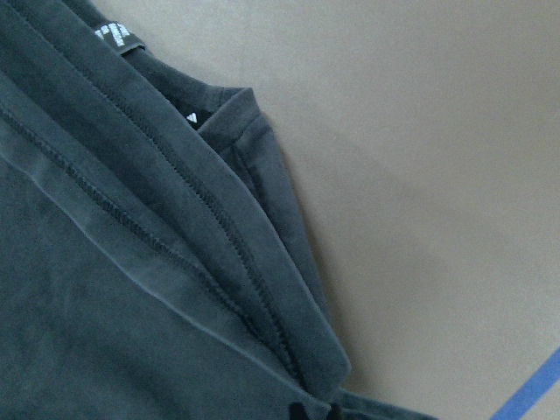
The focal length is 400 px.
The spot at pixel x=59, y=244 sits 21.8 cm from the camera.
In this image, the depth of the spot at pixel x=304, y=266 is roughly 20.0 cm.
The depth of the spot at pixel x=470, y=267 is 20.0 cm.
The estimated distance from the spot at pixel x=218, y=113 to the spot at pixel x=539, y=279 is 17.9 cm.
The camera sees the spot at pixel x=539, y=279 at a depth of 19.6 cm.
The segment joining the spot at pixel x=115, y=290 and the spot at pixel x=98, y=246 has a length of 2.5 cm.
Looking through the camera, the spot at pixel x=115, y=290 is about 21.2 cm away.
